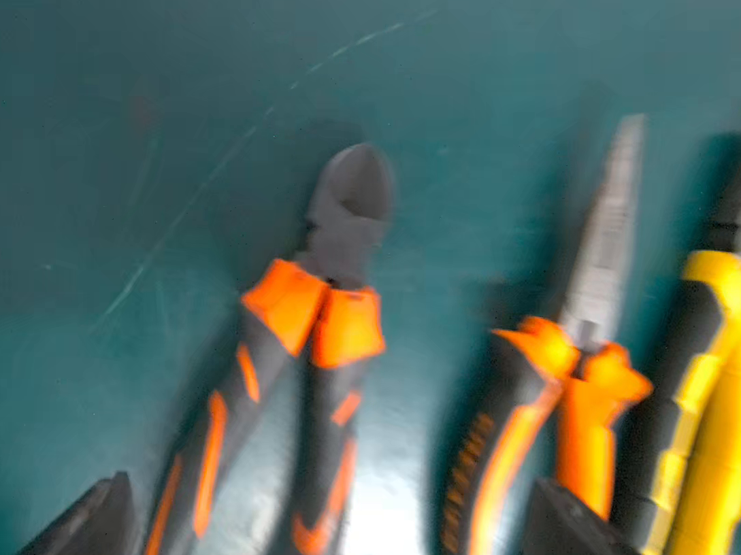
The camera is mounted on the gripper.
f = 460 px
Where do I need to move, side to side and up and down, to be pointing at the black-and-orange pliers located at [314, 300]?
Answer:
Left by 0.5 cm, up by 1.6 cm
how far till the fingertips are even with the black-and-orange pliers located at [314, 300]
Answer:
5.0 cm
